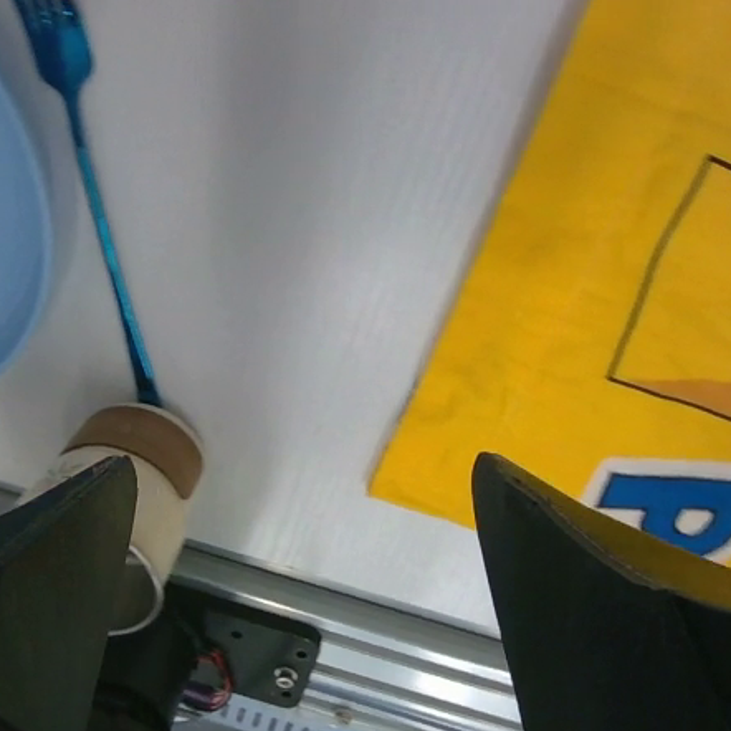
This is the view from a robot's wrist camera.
(1) To centre the yellow cloth at (x=632, y=321) in a zoomed-in view, which direction should the view window pan, right or left?
Solution: right
(2) If the gripper's shell got scuffed by the blue fork at (x=52, y=20), which side, left or right in the camera's view, would the scuff most likely be on?
Solution: left
